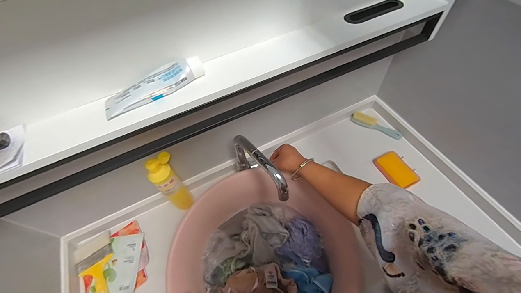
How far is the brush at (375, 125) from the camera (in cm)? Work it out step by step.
Opposite edges: (350, 116), (402, 136)
Real size across the view ≈ 18.9 cm
Size in pixels = √((402 - 350)² + (136 - 116)²) = 56 px
Focal length ≈ 240 px
Distance = focal length × real size / size in pixels = 240 × 18.9 / 56 = 81.0 cm
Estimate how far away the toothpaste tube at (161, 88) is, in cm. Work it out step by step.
Opposite edges: (105, 110), (201, 62)
Real size across the view ≈ 17.1 cm
Size in pixels = √((201 - 105)² + (110 - 62)²) = 107 px
Distance = focal length × real size / size in pixels = 240 × 17.1 / 107 = 38.4 cm
